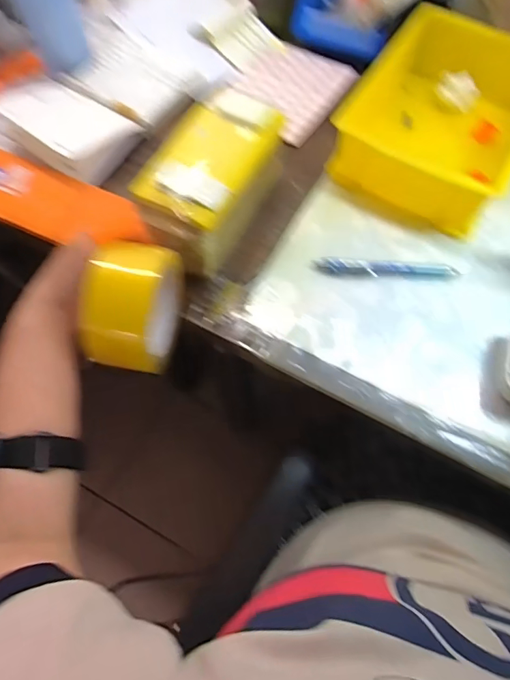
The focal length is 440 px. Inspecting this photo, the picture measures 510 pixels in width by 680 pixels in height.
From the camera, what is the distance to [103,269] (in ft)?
1.092

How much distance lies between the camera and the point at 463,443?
38.5 cm

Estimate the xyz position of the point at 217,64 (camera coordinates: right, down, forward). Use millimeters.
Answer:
(-50, -362, 582)

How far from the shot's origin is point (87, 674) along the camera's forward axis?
198 mm

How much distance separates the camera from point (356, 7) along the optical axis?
0.563 metres

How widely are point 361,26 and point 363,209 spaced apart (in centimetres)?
26.1

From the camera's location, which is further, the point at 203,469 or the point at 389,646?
the point at 203,469

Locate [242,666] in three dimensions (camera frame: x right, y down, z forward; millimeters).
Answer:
(-6, 152, 207)

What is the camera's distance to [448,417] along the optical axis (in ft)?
1.315

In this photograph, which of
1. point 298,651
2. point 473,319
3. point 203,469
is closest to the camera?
point 298,651

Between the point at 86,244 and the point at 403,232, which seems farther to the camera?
the point at 403,232

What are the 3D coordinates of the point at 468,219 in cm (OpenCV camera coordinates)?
(21.4, -12.2, 44.5)

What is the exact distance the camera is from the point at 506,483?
370mm

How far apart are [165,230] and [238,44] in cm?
36.2

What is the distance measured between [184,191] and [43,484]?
0.837 ft

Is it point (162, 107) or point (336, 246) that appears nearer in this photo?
point (336, 246)

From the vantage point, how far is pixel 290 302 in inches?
17.57

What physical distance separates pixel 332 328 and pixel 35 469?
0.280 metres

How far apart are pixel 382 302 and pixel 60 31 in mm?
501

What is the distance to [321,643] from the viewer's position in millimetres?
215

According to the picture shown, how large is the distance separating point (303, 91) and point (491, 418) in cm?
44.3

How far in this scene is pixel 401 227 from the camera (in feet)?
1.537

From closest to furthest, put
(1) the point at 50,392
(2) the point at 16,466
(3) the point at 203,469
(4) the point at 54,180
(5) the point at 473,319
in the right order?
(2) the point at 16,466 → (1) the point at 50,392 → (5) the point at 473,319 → (4) the point at 54,180 → (3) the point at 203,469
